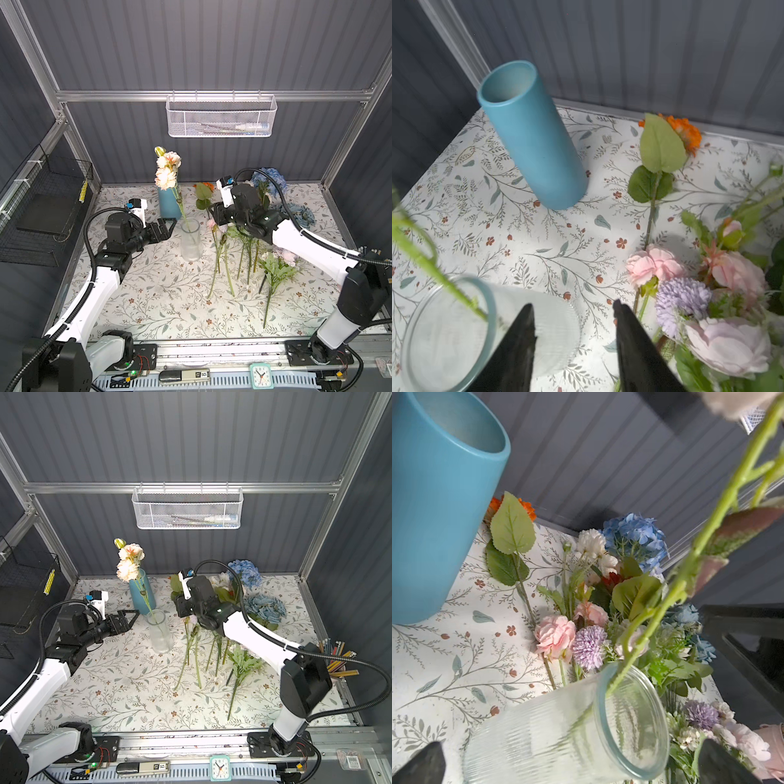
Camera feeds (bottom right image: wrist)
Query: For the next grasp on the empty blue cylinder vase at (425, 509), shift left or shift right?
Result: left
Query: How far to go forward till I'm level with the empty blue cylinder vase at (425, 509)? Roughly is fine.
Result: 13 cm
